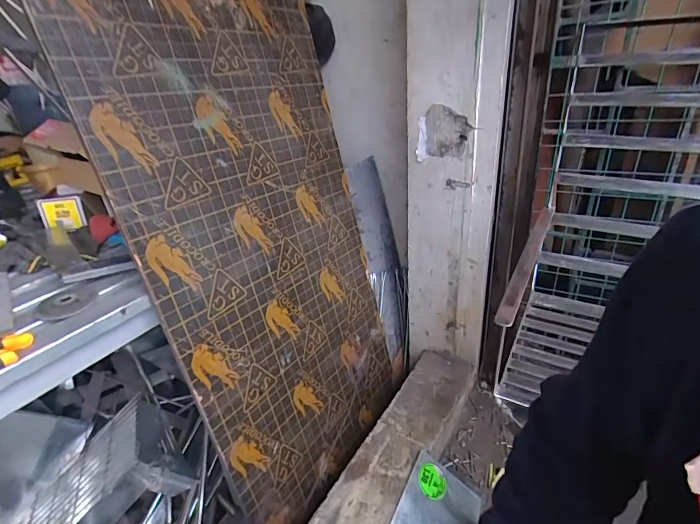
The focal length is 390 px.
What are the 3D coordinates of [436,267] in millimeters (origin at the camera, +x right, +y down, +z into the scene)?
(232, 14, 1049)

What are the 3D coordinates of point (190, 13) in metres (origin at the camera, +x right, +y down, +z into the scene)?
(-0.263, -0.409, 0.643)

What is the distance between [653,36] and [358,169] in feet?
2.16

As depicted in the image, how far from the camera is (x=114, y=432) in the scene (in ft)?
3.17

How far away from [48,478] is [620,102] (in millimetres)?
1646

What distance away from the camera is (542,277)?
1067 millimetres

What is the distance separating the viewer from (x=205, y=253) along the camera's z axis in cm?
67.5

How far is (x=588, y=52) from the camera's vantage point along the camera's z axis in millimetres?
827

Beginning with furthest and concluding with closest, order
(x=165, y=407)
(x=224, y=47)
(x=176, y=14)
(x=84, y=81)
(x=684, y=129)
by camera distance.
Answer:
(x=165, y=407) → (x=684, y=129) → (x=224, y=47) → (x=176, y=14) → (x=84, y=81)

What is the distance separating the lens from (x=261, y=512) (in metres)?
0.77

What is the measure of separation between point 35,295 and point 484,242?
0.89m

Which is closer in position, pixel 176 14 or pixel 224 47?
pixel 176 14

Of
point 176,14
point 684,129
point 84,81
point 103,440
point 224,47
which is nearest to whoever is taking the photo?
point 84,81

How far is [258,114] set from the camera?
76.0 centimetres

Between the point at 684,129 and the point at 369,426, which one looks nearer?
the point at 684,129

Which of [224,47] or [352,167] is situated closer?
[224,47]

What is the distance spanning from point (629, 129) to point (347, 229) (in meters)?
0.66

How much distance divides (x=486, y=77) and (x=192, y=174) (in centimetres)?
58.6

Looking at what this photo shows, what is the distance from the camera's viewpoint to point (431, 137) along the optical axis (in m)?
0.89

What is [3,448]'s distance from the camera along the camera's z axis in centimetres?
108.5

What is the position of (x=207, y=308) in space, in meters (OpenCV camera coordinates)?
(-0.247, 0.080, 0.677)

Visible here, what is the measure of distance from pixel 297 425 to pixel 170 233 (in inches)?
19.30

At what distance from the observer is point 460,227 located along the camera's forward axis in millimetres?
951
